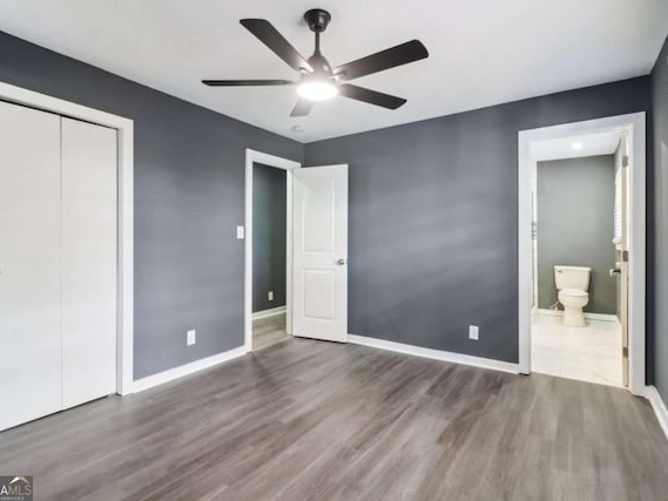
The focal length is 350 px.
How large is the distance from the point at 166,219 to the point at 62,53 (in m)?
1.29

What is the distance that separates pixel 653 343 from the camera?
2.60m

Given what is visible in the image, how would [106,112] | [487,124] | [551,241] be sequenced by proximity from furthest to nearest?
[551,241] → [487,124] → [106,112]

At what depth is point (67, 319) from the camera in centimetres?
244

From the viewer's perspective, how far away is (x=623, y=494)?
1.65 m

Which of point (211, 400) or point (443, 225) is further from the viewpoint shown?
point (443, 225)

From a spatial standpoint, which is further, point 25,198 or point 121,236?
point 121,236

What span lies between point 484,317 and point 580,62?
7.01ft

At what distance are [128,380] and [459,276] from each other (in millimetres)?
3001

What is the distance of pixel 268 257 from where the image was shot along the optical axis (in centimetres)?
567

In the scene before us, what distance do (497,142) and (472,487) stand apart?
2760mm

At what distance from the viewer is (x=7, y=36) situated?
2.13 metres

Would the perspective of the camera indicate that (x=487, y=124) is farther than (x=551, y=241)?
No

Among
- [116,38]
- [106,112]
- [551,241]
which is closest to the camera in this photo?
[116,38]

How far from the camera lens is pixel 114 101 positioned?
264cm

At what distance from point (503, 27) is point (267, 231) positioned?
4.27 metres

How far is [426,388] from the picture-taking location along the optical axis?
284 cm

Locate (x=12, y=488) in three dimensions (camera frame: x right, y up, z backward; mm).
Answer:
(-1551, -1149, -1697)

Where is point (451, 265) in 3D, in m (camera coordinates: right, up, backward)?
(1.16, -0.15, -3.48)

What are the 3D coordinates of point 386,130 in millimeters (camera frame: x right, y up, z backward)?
(585, 1325, -3899)

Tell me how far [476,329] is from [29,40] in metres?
4.02

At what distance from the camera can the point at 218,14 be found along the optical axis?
6.39 ft

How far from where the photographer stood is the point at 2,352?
7.08 feet
